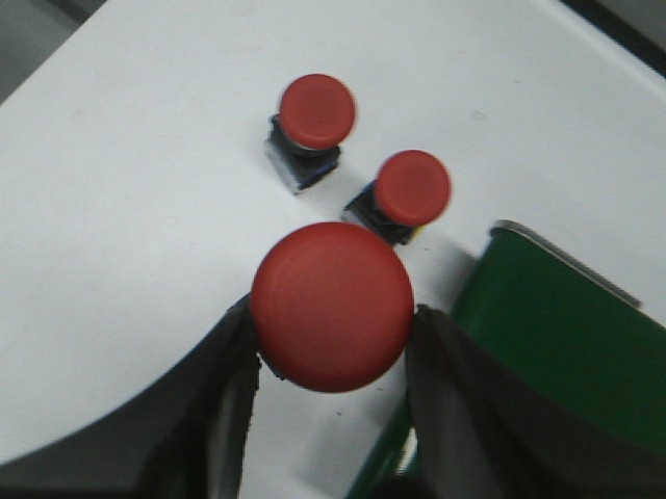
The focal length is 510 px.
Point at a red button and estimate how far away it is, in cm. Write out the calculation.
Location: (331, 298)
Opposite edges: (311, 226), (354, 388)
Span in pixels = √((354 − 311)² + (388 − 226)²) = 168 px
Real span ≈ 4.0 cm
Distance from the camera = focal length × real span / span in pixels = 510 × 4.0 / 168 = 12.1 cm
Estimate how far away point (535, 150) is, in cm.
34.6
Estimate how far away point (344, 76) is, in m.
0.335
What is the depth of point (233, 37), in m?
0.326
